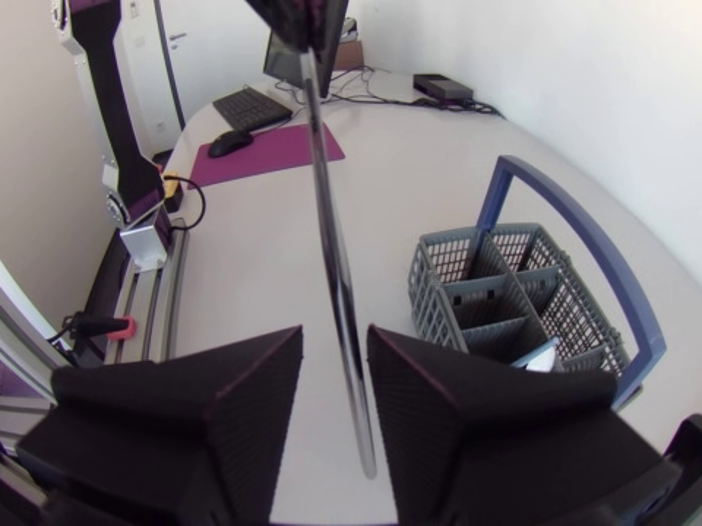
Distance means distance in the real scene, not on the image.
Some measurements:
How far is the spot at (375, 44) away from the spot at (94, 307)? I'd say 2.25 metres.
How far is the spot at (263, 34) from where the picture was taken? Roughly 2.09 metres.
Please give distance of the spot at (603, 256) from the spot at (263, 34). About 2.76 metres apart.
I'd like to know which is nearer the camera: the spot at (527, 19) or the spot at (462, 91). Looks like the spot at (527, 19).
distance from camera to the spot at (259, 34)? The depth is 2.08 metres.
is the spot at (94, 307) more distant from the lens than the spot at (603, 256)
(yes/no) Yes.
So is the spot at (375, 44) further from the camera than 1 metre, would you say? (yes/no) Yes.
